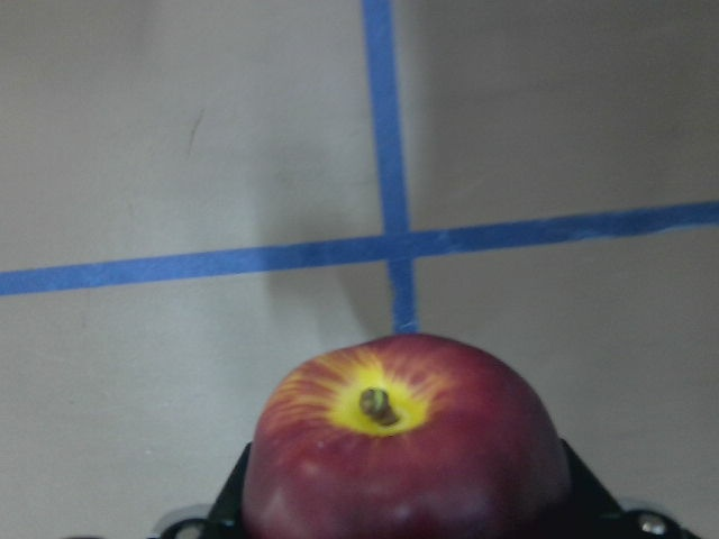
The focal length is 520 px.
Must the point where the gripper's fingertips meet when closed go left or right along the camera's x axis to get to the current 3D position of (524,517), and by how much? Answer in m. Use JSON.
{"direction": "right", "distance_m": 0.021}

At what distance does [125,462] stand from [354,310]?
4.87 inches

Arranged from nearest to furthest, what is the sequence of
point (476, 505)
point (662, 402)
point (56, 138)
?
point (476, 505) → point (56, 138) → point (662, 402)

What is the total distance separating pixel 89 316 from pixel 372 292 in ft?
0.369

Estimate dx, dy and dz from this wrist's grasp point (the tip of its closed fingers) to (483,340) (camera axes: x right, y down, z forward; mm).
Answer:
(34, -31, 42)

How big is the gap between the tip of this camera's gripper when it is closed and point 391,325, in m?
0.056

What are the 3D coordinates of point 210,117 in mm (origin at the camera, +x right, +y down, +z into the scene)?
(-53, -53, 180)

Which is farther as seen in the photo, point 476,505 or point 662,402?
point 662,402

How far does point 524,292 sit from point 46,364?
0.634 ft

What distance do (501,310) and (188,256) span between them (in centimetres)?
12.0

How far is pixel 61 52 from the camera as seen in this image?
176mm

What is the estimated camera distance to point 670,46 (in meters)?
0.167

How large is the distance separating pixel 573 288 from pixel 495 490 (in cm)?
11.0

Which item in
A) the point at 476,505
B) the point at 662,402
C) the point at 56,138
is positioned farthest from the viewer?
the point at 662,402

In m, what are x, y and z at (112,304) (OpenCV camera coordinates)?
(-0.098, 0.013, 0.204)

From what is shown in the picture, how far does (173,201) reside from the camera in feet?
0.624

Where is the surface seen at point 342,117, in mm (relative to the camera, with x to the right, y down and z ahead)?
(-7, -53, 179)

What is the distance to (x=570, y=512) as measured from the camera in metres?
0.120

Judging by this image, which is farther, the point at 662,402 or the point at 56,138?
the point at 662,402

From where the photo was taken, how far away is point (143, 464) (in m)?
0.226

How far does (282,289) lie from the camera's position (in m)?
0.199

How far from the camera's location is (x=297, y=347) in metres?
0.206

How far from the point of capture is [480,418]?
111 millimetres

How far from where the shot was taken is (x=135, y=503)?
23.3 cm

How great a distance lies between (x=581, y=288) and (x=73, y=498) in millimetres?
235

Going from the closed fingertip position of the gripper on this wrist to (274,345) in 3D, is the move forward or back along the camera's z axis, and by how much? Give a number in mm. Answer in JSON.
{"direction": "forward", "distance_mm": 46}

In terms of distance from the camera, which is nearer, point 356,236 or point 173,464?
point 356,236
